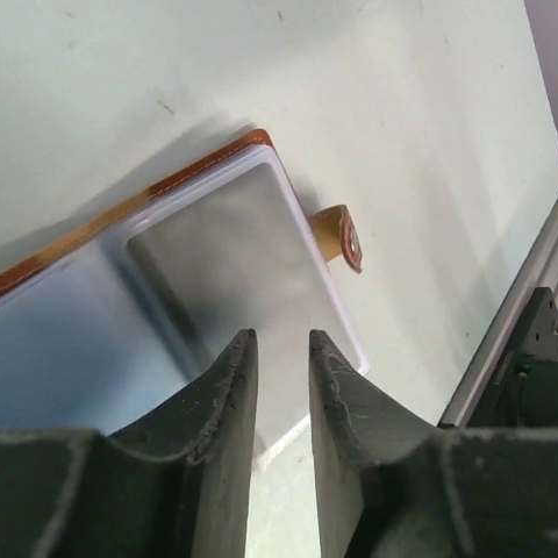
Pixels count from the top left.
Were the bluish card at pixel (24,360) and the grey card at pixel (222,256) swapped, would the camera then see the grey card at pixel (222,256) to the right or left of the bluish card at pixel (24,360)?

left

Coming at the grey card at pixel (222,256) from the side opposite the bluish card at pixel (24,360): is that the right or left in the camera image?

right

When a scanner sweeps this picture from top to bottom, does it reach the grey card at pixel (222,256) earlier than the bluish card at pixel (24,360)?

yes

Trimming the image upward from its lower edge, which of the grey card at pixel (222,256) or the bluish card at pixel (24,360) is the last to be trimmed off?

the grey card

